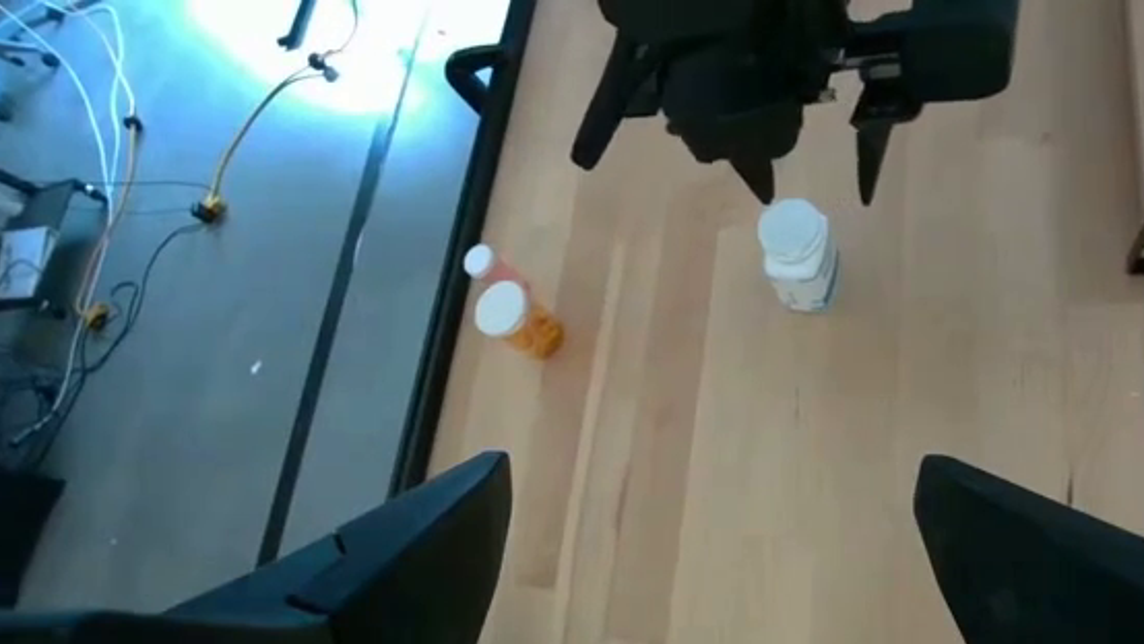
right or left: where does the smaller bottle near (511, 316) have to go to get to the white-capped round white plastic bottle near (800, 250)?
Answer: Right
Hey, can you tell me if the smaller bottle near (511, 316) is wider than 2 centimeters?
Answer: Yes
